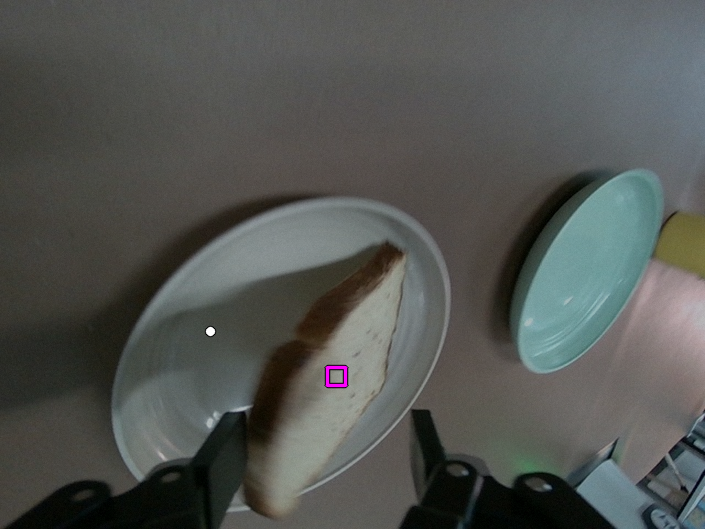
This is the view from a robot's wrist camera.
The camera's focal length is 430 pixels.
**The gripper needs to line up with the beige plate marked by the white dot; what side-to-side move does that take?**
Just about 6.2 centimeters to the left.

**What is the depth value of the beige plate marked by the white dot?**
21.4 centimeters from the camera.

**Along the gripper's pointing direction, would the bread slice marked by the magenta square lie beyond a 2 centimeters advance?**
no

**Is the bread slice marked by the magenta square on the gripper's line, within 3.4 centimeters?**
yes

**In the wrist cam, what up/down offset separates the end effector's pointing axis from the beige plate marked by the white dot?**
Roughly 2.7 centimeters up.

